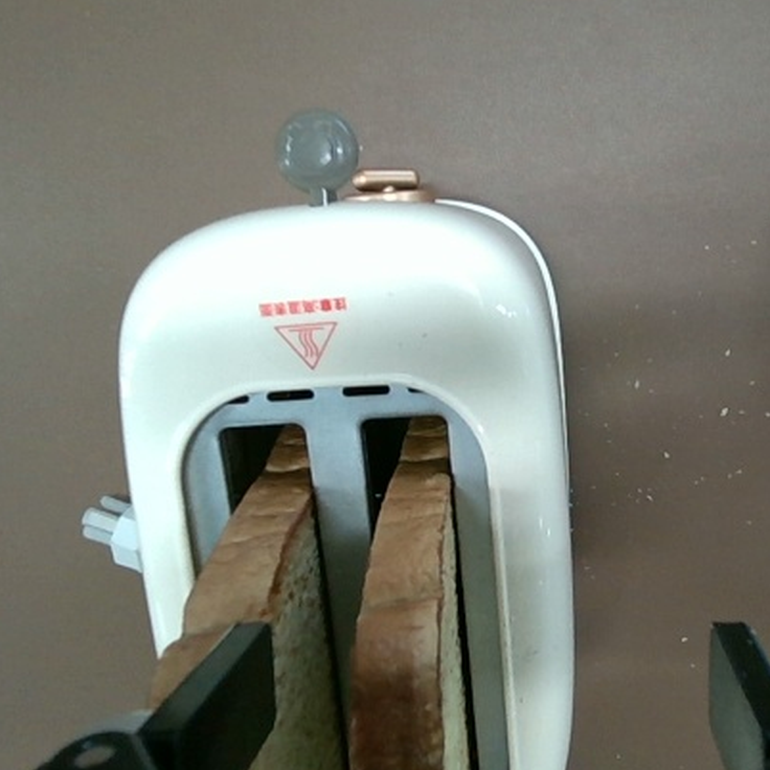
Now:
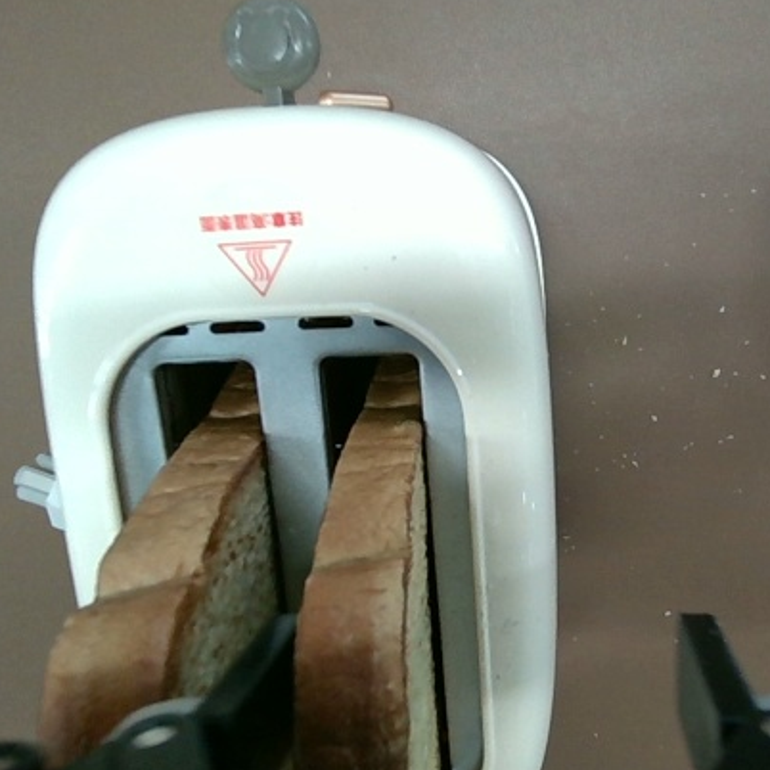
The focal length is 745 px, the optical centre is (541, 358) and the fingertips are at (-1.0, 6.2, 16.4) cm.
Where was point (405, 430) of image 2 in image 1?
[436, 482]
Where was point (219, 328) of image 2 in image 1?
[275, 397]
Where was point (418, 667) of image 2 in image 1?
[450, 691]
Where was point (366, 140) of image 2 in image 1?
[398, 233]
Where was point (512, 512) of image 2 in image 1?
[531, 553]
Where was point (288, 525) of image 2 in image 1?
[334, 566]
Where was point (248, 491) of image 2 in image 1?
[301, 538]
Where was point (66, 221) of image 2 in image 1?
[147, 308]
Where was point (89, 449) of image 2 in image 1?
[165, 503]
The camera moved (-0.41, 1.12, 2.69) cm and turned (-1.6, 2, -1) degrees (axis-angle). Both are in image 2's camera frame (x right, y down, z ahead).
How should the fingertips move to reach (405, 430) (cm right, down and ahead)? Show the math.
Same point in image 1: (436, 482)
Lens distortion: small
With the camera's turn undone = (436, 482) rotated by (1.6, -2, 1) degrees = (408, 459)
Disparity in y = 459 - 430 = 29 px
Pixels from centre = 459 - 358 = 101 px
Depth = (focal length * move down - pixels from centre * move ahead) / disparity = (745 * 1.12 - 101 * 2.69) / 29 = (834.4 - 271.69) / 29 = 562.71 / 29 = 19.4 cm
Right of the camera = (x - centre x) * depth / focal length = (405 - 541) * 19.4 / 745 = -3.5 cm
Down from the camera = (y - centre y) * depth / focal length = (430 - 358) * 19.4 / 745 = 1.9 cm
From the fingertips = (right, down, depth) - fingertips = (-3.5, 1.9, 19.4) - (-1.0, 6.2, 16.4) = (-2.5, -4.3, 3.0) cm
Between the fingers? no
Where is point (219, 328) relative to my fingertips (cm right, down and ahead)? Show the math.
Same point in image 1: (275, 397)
Lens distortion: small
With the camera's turn undone = (275, 397) rotated by (1.6, -2, 1) degrees = (245, 372)
Disparity in y = 372 - 328 = 44 px
Pixels from centre = 372 - 358 = 14 px
Depth = (focal length * move down - pixels from centre * move ahead) / disparity = (745 * 1.12 - 14 * 2.69) / 44 = (834.4 - 37.66) / 44 = 796.74 / 44 = 18.1 cm
Right of the camera = (x - centre x) * depth / focal length = (219 - 541) * 18.1 / 745 = -7.8 cm
Down from the camera = (y - centre y) * depth / focal length = (328 - 358) * 18.1 / 745 = -0.7 cm
From the fingertips = (right, down, depth) - fingertips = (-7.8, -0.7, 18.1) - (-1.0, 6.2, 16.4) = (-6.8, -6.9, 1.7) cm
Between the fingers? no
